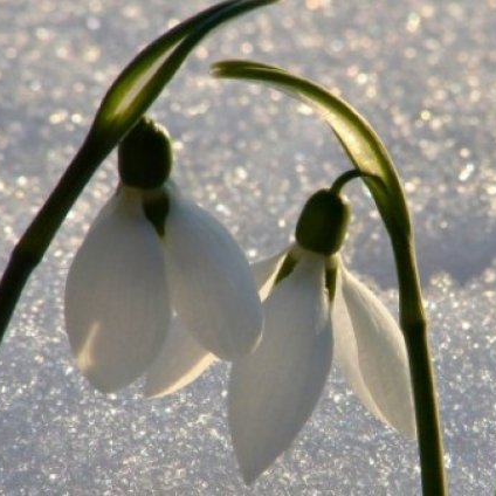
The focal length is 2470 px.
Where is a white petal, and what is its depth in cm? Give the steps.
Position in the image: (280, 372)
Opposite edges: (247, 482), (317, 262)
Size in the image = sqrt((317 - 247)^2 + (482 - 262)^2) = 231 px
Physical size ≈ 2.3 cm
Depth = focal length * physical size / size in the image = 2470 * 2.3 / 231 = 24.6 cm
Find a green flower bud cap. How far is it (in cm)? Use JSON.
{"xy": [145, 156], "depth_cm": 23.8}
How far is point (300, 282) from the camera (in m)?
0.24
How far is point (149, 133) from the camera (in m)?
0.24
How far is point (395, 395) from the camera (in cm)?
25.1
